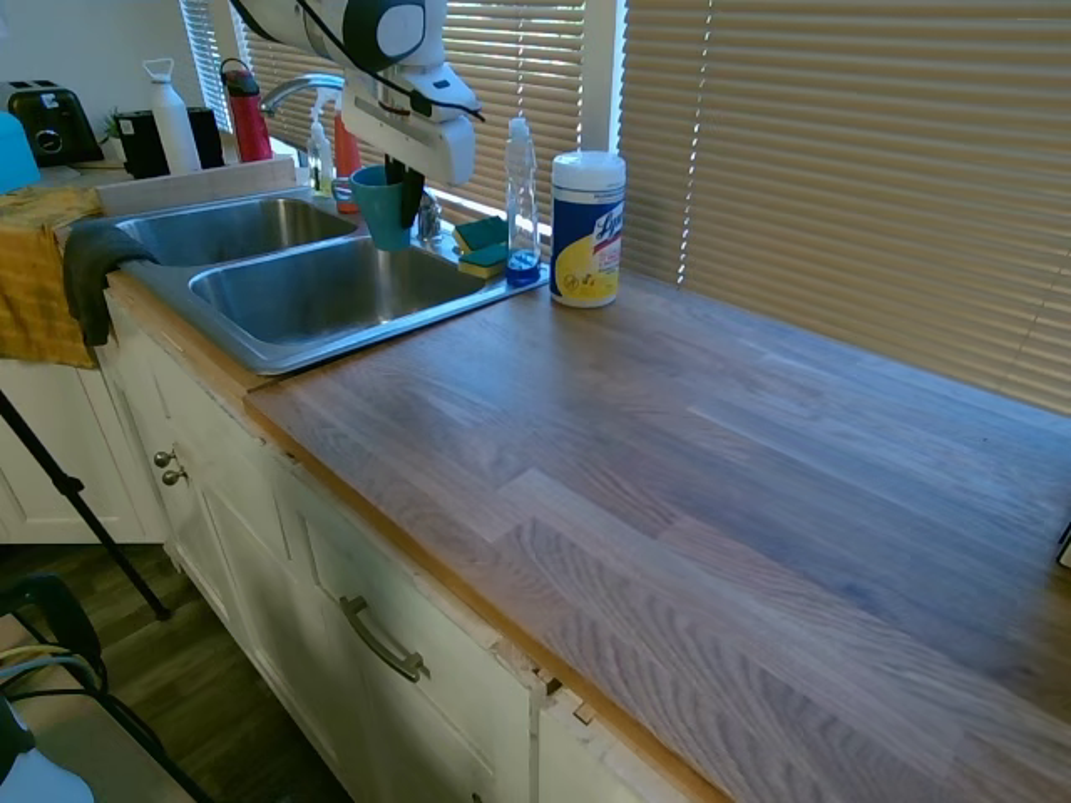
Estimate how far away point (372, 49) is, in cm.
62.2
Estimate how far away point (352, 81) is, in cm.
79.5
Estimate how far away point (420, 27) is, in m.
0.66
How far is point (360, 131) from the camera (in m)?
0.83
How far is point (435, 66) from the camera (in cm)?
72.5
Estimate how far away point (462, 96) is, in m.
0.73
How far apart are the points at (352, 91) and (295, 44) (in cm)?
15.1
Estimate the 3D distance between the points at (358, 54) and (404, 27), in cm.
5.4
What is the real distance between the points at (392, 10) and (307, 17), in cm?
8.0
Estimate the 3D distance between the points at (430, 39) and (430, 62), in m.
0.02
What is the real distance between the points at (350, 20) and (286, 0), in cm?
7.2
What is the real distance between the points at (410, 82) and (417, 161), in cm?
9.6
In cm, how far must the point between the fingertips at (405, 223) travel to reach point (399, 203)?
3.5
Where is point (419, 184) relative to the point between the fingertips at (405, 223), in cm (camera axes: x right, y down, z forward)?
2.7, -3.6, -5.0
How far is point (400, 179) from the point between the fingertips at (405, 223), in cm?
6.8
